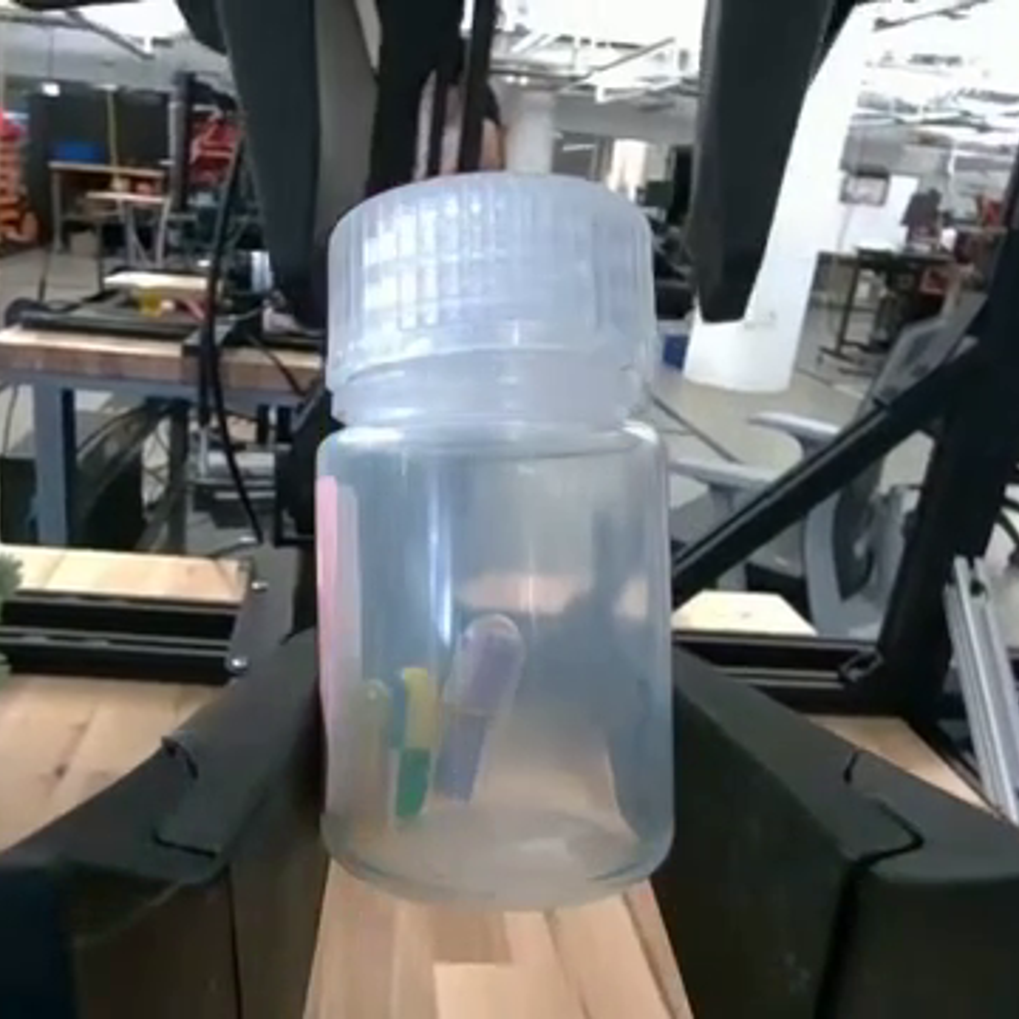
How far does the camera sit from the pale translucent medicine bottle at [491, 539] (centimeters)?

about 8.0 centimeters

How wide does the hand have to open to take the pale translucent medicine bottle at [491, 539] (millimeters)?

about 33 millimeters

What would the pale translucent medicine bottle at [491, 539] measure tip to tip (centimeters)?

about 6.4 centimeters

